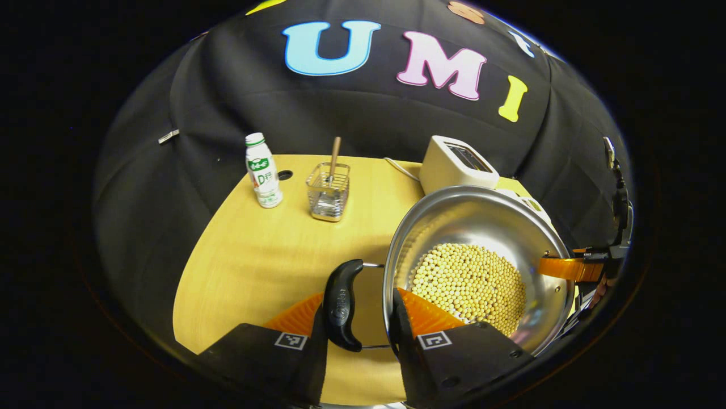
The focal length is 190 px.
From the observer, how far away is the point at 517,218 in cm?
20.2

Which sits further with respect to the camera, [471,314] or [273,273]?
[273,273]

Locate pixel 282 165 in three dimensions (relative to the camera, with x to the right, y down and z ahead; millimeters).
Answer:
(-295, -170, 579)

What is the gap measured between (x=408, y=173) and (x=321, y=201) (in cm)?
35.4

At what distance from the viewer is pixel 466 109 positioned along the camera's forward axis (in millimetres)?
577

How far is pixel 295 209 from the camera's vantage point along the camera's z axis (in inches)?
16.69

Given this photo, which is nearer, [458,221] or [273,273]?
[458,221]

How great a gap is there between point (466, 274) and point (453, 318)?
0.13 metres

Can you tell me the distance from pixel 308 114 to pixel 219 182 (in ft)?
1.67

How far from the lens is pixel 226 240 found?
310mm

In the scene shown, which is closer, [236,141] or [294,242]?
[294,242]

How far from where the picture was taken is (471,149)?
44.9 cm

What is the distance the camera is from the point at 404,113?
612 mm

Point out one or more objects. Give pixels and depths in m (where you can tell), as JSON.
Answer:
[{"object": "wire utensil holder", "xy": [329, 190]}, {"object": "small bottle", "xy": [262, 171], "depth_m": 0.333}]

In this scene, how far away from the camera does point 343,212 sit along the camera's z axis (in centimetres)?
43.1

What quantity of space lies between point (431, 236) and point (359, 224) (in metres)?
0.24

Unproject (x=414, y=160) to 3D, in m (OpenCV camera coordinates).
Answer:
(0.213, -0.244, 0.782)

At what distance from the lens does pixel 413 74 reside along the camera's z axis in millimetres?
472
